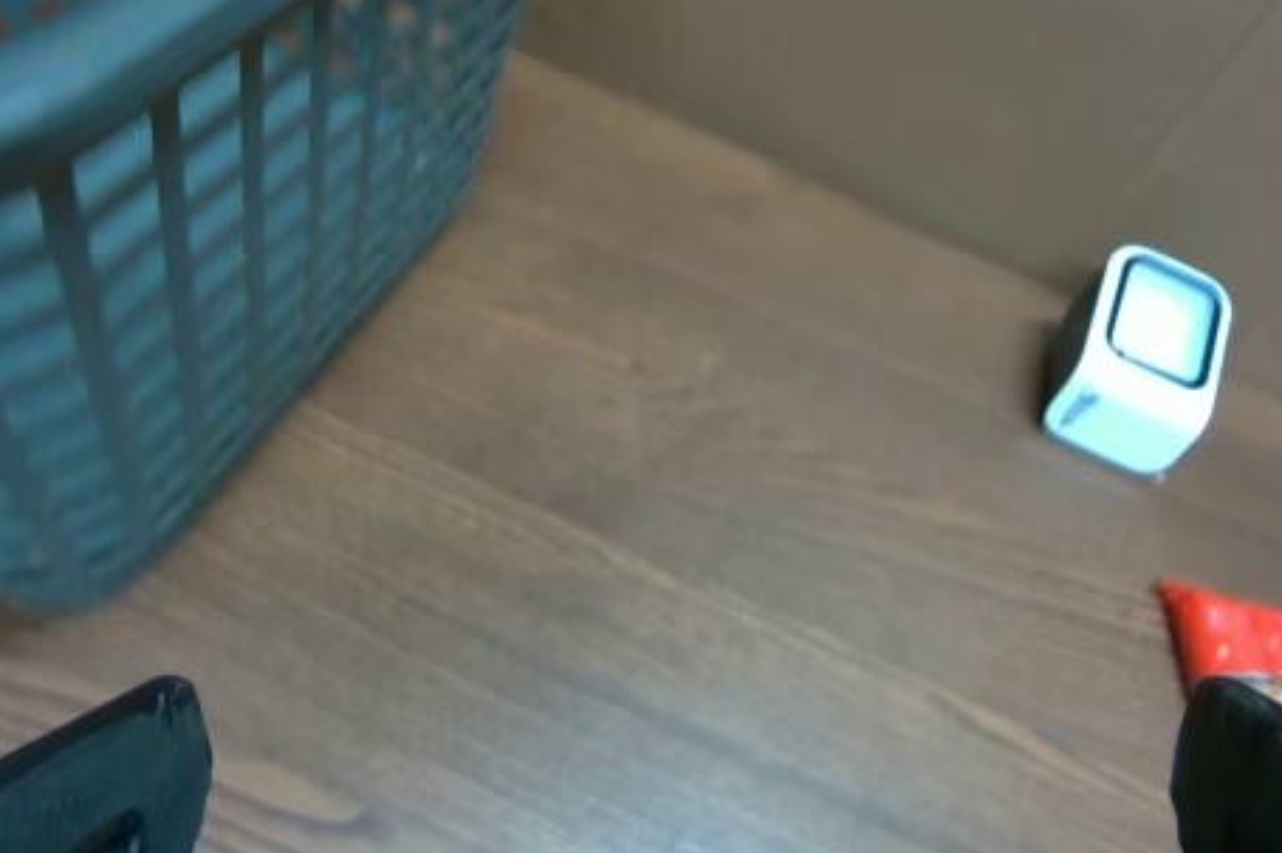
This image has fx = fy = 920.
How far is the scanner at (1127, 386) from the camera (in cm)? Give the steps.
Real size ≈ 14.2 cm
Edges: (1096, 455), (1185, 262)
Apparent size = sqrt((1185 - 1096)^2 + (455 - 262)^2) = 213 px
Depth = focal length * real size / apparent size = 920 * 14.2 / 213 = 61.3 cm
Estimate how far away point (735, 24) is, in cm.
66.5
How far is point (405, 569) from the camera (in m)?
0.422
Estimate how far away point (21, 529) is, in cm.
28.8
